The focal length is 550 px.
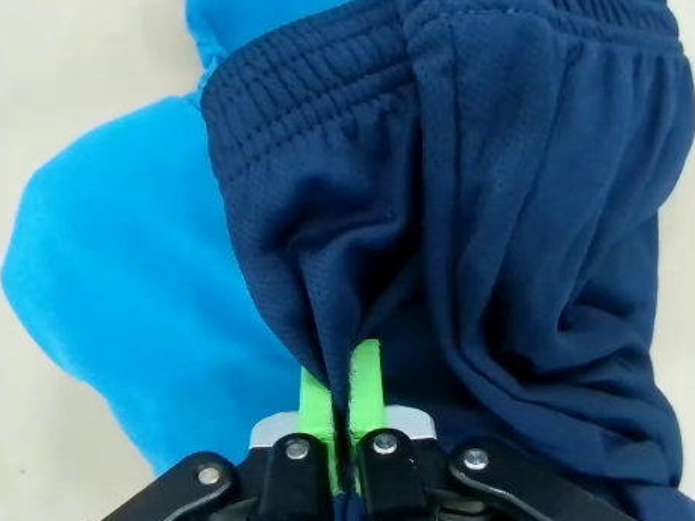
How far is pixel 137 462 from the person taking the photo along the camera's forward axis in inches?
10.08

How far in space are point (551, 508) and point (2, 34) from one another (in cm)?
30.8

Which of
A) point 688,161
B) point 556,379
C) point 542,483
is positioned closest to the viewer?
point 542,483

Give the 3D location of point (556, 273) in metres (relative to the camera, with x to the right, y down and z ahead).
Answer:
(0.057, 0.004, 0.142)

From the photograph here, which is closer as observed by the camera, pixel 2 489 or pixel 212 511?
pixel 212 511

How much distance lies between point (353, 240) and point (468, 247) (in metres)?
0.028

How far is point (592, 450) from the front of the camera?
157 mm

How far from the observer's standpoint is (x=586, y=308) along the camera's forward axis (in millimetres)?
173

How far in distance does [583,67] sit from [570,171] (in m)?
0.028

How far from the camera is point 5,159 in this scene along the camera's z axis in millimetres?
240

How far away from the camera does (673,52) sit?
0.145 m

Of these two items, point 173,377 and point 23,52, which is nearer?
point 173,377

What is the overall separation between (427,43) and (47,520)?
1.045 feet

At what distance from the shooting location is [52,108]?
236 mm

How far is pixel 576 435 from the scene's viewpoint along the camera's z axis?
0.508 feet

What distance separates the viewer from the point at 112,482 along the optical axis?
0.849 feet

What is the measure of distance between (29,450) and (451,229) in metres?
0.267

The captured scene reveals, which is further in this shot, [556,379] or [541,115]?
[556,379]

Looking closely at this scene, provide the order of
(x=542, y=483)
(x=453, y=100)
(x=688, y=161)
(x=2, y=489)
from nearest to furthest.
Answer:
(x=542, y=483) < (x=453, y=100) < (x=688, y=161) < (x=2, y=489)

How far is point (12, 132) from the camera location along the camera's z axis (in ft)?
0.782

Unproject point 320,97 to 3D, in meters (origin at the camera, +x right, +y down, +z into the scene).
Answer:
(-0.007, -0.038, 0.124)

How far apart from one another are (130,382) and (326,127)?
105mm

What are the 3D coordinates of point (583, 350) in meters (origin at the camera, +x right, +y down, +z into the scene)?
(0.074, 0.029, 0.161)
